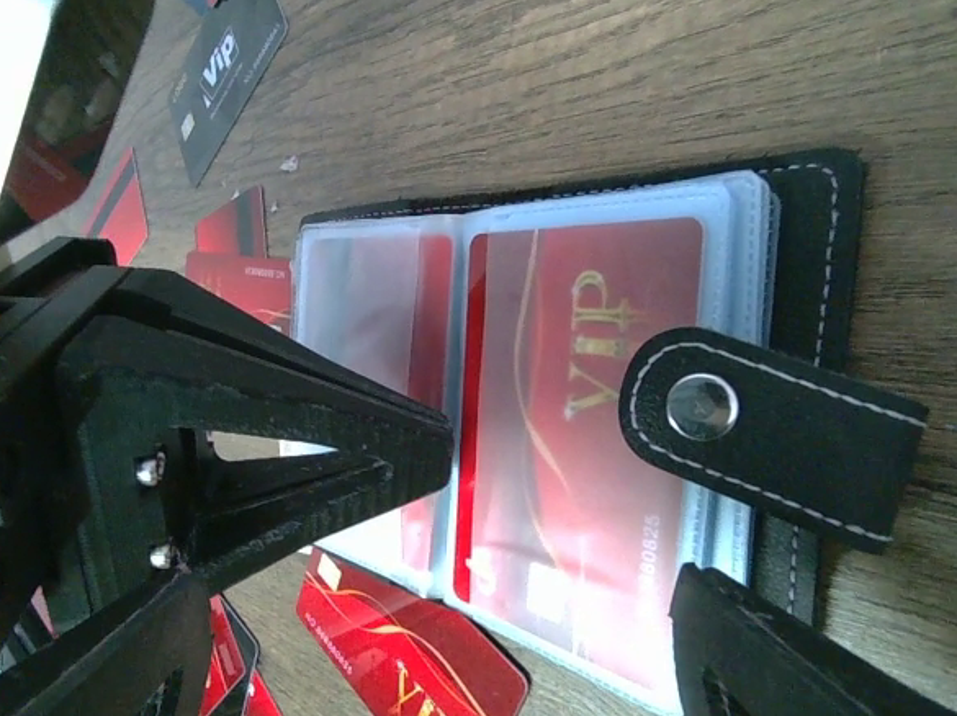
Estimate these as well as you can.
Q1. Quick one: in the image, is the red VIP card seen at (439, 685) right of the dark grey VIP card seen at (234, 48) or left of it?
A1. right

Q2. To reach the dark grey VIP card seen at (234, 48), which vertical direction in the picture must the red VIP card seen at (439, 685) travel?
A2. up

